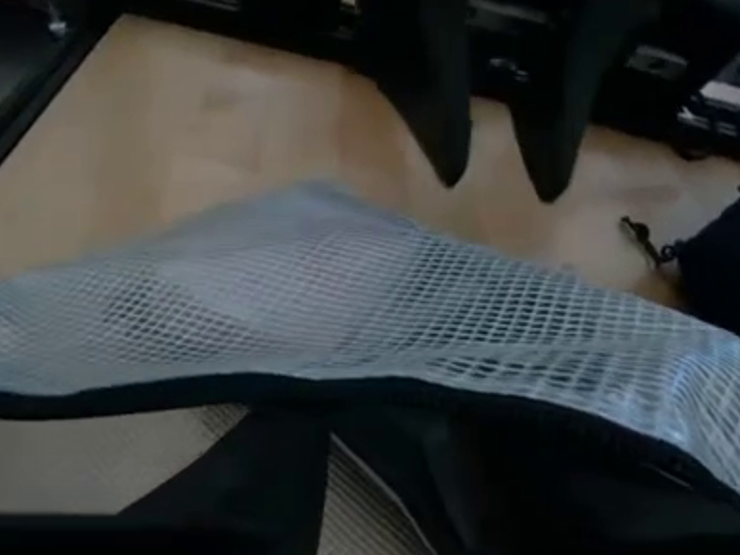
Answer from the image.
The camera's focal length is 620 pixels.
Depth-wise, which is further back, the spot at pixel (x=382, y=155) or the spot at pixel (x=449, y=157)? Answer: spot at pixel (x=382, y=155)
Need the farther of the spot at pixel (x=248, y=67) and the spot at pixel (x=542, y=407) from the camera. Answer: spot at pixel (x=248, y=67)
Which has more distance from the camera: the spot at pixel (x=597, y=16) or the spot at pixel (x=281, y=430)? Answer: spot at pixel (x=597, y=16)
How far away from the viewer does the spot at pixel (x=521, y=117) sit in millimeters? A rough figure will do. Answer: 229
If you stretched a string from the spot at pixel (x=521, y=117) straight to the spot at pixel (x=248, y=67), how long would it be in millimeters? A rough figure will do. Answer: 252
